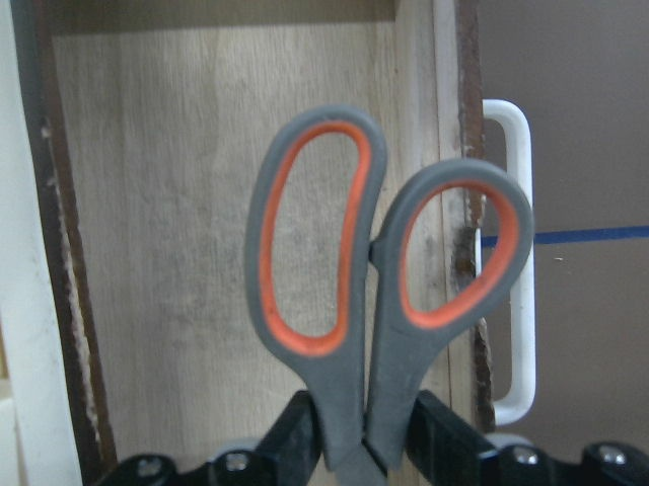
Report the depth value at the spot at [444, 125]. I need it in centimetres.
22.3 cm
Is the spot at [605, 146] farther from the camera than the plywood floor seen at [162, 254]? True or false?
true
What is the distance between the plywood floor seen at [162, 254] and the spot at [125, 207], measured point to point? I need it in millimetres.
33 mm
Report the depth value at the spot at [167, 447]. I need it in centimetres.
27.1 cm
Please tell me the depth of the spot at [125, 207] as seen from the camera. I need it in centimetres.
25.9 cm
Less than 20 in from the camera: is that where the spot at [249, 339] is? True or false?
true
